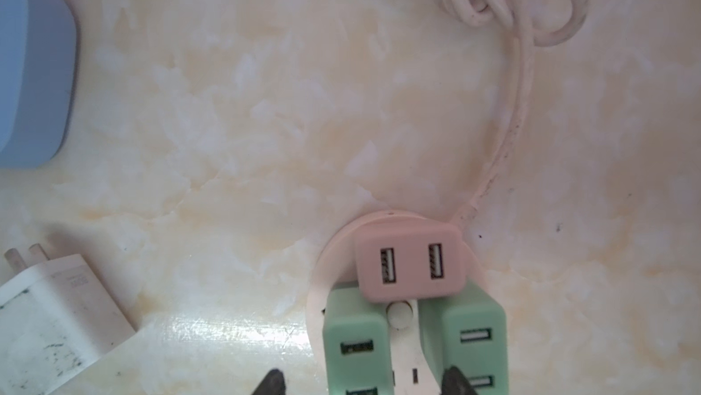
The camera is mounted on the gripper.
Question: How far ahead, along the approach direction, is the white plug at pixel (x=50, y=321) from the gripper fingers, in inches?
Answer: 2.0

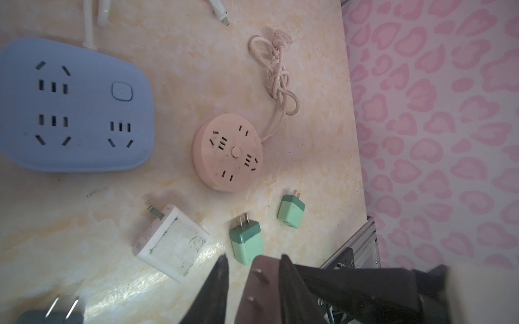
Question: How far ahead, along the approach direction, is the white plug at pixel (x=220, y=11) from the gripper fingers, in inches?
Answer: 10.1

